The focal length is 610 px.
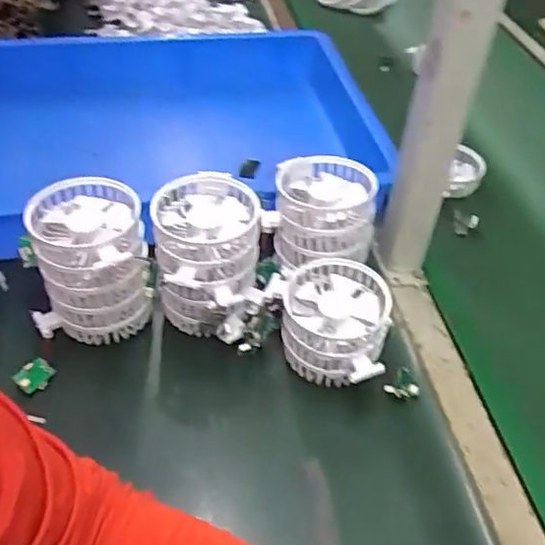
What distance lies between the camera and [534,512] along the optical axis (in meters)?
0.479

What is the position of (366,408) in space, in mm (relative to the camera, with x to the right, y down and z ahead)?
(83, 121, 537)

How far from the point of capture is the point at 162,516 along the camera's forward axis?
0.368 meters

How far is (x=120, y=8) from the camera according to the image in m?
1.073

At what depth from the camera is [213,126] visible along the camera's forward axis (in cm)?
83.3

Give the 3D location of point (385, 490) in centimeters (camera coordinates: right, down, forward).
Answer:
(9.1, 17.6, 48.9)

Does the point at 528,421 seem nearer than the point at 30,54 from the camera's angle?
Yes

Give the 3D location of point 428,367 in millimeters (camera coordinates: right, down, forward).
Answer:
(145, 88, 560)

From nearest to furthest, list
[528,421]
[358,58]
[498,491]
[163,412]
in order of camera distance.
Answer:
1. [498,491]
2. [163,412]
3. [528,421]
4. [358,58]

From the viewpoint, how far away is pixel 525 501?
1.563ft

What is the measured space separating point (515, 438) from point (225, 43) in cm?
62.0

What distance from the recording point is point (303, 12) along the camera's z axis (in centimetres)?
123.2

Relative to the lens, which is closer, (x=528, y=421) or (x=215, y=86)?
(x=528, y=421)

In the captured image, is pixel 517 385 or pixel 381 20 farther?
pixel 381 20

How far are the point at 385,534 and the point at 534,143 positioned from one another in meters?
0.696

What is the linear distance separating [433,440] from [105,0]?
3.119ft

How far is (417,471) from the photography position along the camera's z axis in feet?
1.622

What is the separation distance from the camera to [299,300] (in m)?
0.538

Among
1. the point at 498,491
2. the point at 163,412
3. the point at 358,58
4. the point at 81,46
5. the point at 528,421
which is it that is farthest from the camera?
the point at 358,58

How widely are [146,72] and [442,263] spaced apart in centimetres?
46.7

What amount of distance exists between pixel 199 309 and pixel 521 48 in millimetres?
894

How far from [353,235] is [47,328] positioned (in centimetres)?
29.0

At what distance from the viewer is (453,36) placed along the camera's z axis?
494mm
